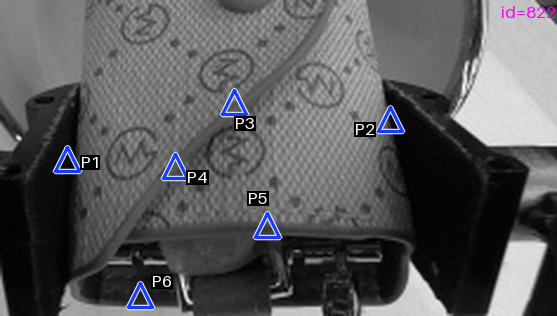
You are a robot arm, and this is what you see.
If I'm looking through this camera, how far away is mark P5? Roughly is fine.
81 mm
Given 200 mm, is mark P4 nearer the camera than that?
yes
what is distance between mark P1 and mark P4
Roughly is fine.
20 mm
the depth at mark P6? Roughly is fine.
89 mm
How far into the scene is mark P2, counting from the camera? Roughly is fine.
101 mm
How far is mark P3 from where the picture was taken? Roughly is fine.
86 mm
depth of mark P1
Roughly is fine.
84 mm
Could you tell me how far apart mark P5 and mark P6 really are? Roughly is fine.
28 mm
